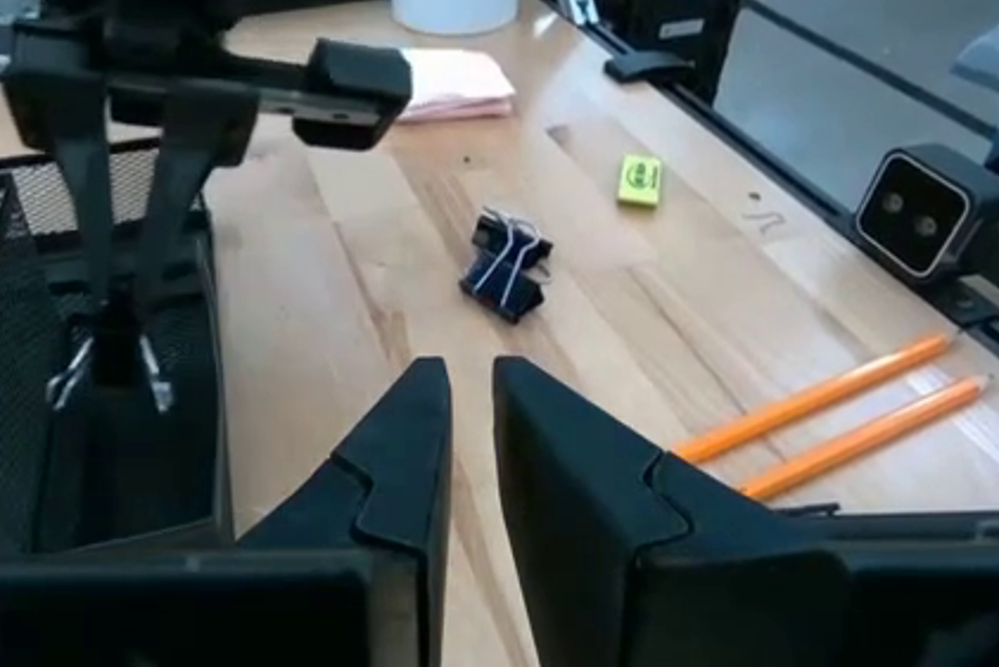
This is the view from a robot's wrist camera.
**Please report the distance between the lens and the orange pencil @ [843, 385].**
29.4 cm.

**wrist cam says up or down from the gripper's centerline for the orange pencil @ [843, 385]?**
Down.

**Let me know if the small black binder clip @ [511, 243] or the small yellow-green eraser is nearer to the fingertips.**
The small black binder clip.

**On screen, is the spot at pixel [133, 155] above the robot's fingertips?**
Yes.

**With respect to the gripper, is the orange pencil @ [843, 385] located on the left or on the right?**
Right.

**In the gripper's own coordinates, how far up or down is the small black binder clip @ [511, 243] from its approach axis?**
6.2 cm down.

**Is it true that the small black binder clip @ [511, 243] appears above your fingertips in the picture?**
Yes.

